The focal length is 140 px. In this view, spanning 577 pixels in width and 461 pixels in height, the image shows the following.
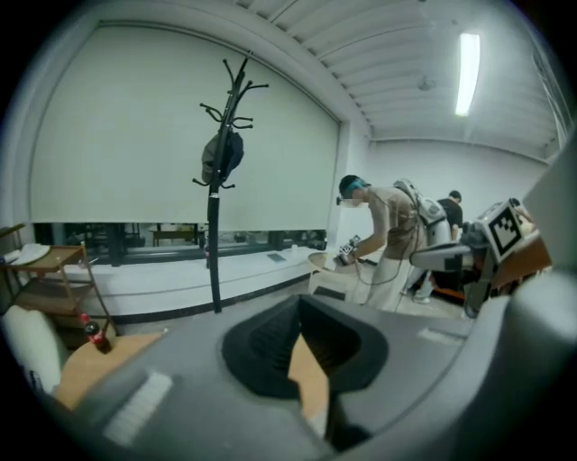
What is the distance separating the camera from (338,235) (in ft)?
6.950

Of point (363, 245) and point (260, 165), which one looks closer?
point (363, 245)

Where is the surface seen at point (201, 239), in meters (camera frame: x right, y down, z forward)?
(-1.023, 0.146, 1.304)

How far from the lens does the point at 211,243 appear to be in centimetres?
63.8

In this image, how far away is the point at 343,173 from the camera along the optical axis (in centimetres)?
200.8

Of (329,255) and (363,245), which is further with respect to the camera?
(329,255)

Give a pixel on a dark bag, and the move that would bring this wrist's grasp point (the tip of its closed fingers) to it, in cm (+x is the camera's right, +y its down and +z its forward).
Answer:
[226, 157], offset (-34.6, -39.5, 47.4)

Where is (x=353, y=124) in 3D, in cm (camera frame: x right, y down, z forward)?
(100.7, -177.5, 193.7)

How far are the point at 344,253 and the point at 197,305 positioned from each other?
49.19 inches

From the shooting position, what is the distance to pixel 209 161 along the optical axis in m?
0.583

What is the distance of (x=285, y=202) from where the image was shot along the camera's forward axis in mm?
1544

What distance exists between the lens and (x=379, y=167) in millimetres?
2435

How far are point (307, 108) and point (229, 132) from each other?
4.927 feet

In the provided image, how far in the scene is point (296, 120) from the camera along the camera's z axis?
1.396 metres

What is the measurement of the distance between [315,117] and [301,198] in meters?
1.196

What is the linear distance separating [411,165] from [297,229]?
2473 millimetres

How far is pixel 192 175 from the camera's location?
869 mm

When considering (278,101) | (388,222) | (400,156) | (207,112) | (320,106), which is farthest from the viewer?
(400,156)
